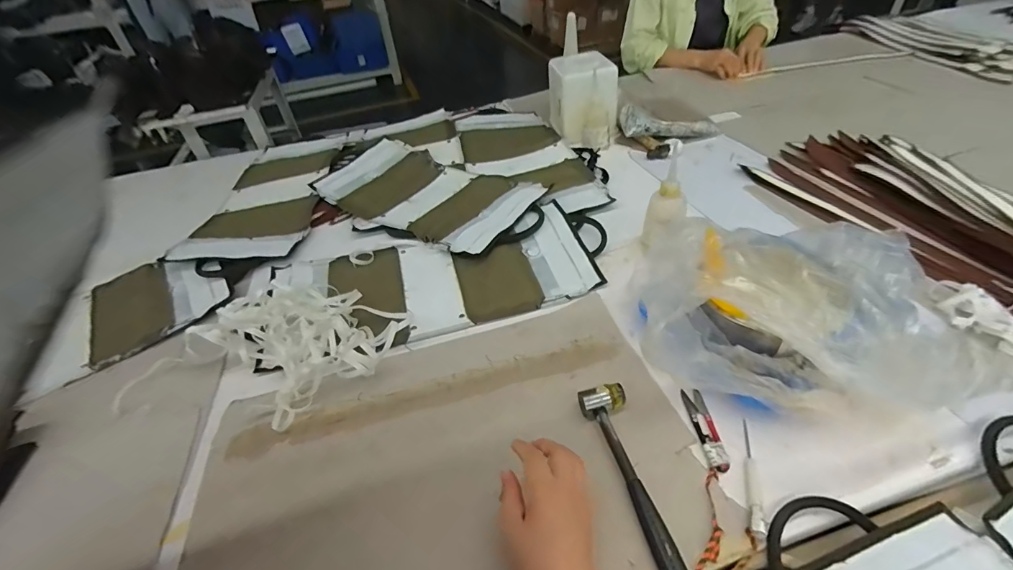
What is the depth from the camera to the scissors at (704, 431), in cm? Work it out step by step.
Edge pixels: (692, 390), (724, 473)
Physical size across the view ≈ 9.8 cm
Apparent size = √((724 - 692)² + (473 - 390)²) = 89 px
Focal length ≈ 450 px
Depth = focal length × physical size / apparent size = 450 × 9.8 / 89 = 49.6 cm
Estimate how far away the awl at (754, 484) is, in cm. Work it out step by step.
Edge pixels: (746, 420), (755, 546)
Physical size across the view ≈ 12.7 cm
Apparent size = √((755 - 746)² + (546 - 420)²) = 126 px
Depth = focal length × physical size / apparent size = 450 × 12.7 / 126 = 45.4 cm
